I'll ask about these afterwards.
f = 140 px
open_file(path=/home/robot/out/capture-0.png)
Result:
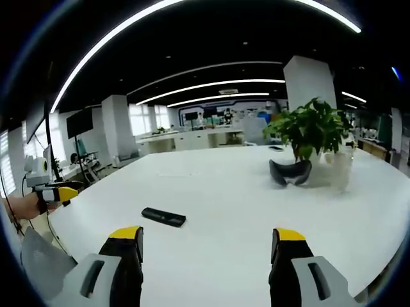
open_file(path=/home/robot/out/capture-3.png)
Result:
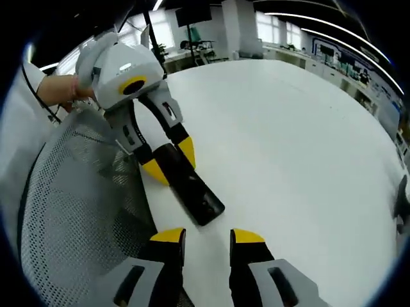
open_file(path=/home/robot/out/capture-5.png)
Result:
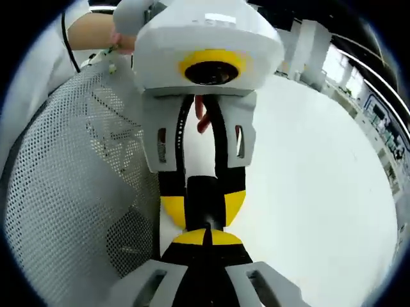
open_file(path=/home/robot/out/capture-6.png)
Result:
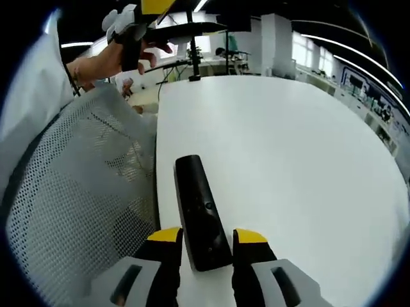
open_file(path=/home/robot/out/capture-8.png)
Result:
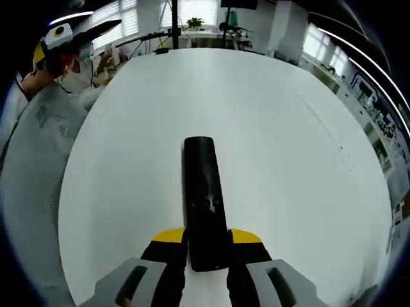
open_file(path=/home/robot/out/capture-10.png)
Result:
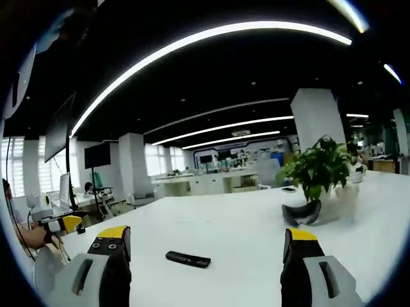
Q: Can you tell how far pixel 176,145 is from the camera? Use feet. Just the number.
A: 16
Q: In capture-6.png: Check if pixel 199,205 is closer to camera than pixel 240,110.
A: yes
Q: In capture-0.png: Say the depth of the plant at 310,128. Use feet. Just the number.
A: 1
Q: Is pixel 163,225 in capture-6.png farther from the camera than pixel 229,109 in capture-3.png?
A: no
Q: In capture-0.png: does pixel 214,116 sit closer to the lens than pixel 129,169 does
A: no
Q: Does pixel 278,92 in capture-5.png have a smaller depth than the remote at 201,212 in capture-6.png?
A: no
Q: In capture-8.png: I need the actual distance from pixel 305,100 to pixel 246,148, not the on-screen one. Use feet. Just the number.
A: 1
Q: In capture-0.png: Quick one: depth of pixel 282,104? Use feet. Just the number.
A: 12
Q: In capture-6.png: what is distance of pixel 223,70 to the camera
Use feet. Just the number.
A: 6
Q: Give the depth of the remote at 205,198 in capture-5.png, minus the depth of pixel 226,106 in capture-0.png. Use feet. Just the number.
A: -14
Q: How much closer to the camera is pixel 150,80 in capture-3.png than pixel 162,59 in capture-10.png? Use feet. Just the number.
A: 4
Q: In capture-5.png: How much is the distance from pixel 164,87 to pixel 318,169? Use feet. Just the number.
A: 1
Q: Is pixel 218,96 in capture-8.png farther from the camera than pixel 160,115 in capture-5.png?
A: yes
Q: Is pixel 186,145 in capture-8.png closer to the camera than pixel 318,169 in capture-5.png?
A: yes
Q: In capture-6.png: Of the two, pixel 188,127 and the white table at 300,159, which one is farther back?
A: pixel 188,127
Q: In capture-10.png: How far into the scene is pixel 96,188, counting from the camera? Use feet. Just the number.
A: 4
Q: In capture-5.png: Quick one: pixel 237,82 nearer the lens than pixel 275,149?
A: yes
